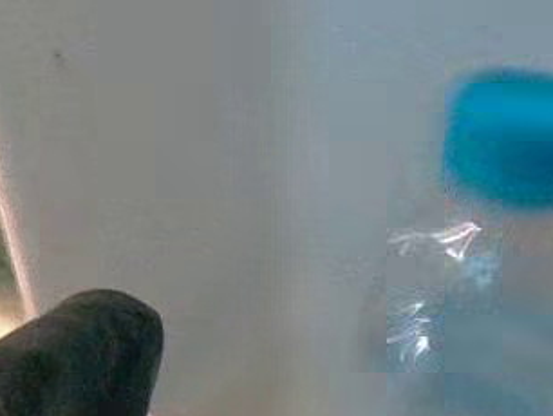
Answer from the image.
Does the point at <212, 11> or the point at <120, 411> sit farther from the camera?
The point at <212, 11>
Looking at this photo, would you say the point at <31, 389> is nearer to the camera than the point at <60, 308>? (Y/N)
Y
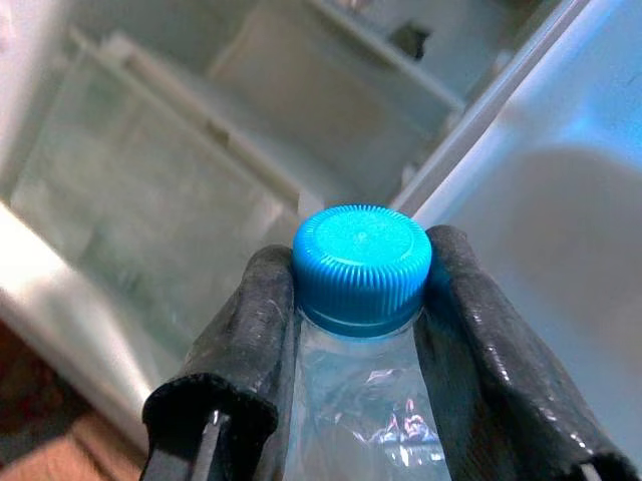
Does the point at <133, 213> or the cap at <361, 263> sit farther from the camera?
The point at <133, 213>
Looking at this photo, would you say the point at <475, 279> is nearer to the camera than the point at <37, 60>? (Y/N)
Y
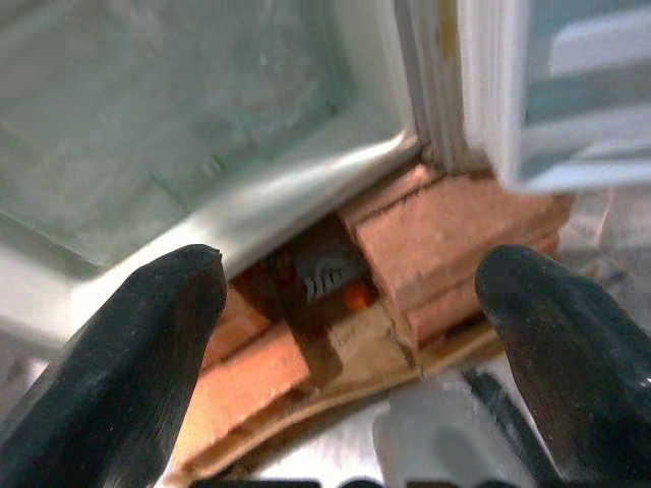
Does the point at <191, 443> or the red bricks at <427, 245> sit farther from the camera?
The point at <191, 443>
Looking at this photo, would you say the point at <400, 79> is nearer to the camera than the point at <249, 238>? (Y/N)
Y
